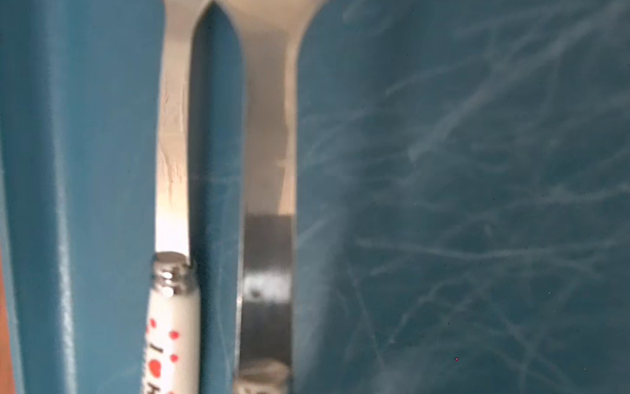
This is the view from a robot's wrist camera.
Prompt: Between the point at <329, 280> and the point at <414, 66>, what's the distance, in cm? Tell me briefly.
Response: Roughly 3.5 cm.

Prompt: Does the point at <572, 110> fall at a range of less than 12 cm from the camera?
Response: Yes.

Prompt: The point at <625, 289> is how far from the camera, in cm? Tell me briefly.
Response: 7.9 cm from the camera.

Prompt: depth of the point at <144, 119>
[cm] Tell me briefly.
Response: 9.5 cm, roughly.

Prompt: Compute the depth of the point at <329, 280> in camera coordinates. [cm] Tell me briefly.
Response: About 9.2 cm.

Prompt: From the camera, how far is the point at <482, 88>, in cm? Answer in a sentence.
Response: It's about 7.9 cm away.

